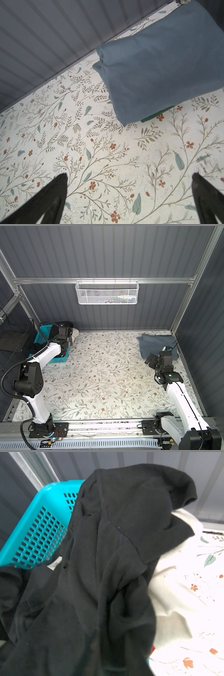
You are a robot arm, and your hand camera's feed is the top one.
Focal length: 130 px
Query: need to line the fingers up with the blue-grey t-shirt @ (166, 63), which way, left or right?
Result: right
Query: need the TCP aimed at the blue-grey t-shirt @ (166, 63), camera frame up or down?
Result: up
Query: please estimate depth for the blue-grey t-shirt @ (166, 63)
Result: about 259 mm
